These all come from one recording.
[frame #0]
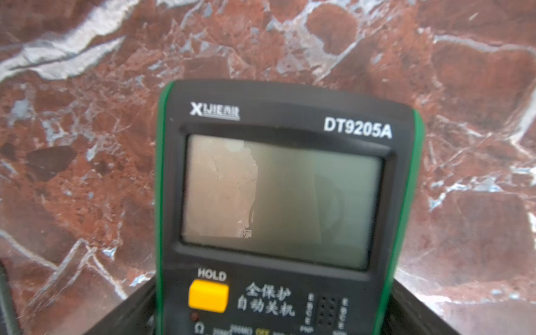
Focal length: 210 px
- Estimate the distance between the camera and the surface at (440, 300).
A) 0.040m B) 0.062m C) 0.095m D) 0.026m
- C
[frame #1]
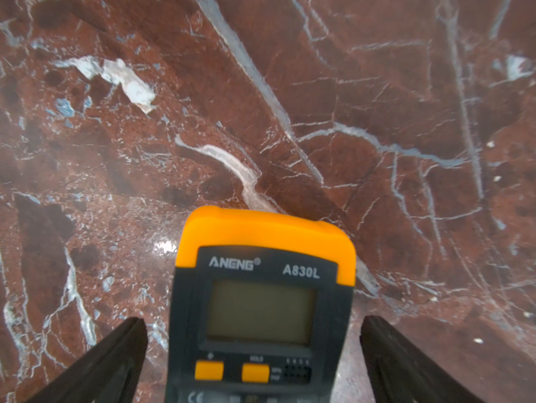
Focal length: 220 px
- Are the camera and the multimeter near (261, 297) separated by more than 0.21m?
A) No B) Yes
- A
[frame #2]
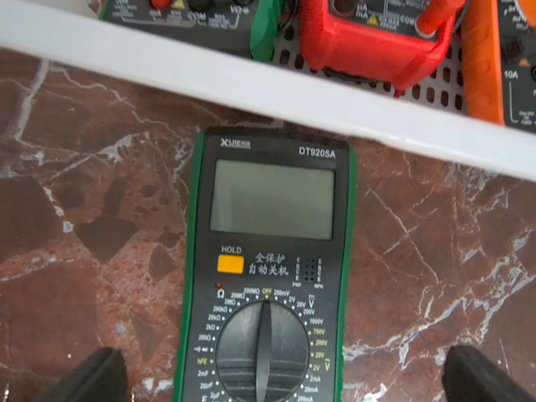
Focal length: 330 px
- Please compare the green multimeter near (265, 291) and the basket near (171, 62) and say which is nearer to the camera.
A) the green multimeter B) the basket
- B
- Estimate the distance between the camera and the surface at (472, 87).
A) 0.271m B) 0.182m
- B
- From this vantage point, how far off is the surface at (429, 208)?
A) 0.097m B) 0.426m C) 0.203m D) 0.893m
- C
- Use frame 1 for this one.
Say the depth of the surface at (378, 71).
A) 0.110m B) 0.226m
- A
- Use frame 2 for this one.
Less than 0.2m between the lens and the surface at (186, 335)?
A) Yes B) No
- A
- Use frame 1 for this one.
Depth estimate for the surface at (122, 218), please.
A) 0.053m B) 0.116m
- B
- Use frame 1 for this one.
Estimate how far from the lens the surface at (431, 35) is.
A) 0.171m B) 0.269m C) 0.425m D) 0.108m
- D
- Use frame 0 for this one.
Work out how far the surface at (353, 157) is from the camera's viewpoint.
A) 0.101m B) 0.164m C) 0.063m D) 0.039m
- C
